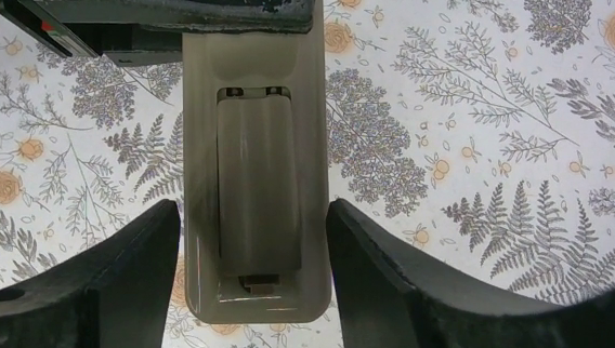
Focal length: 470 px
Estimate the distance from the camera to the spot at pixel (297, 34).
About 154 mm
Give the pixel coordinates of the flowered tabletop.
(495, 158)
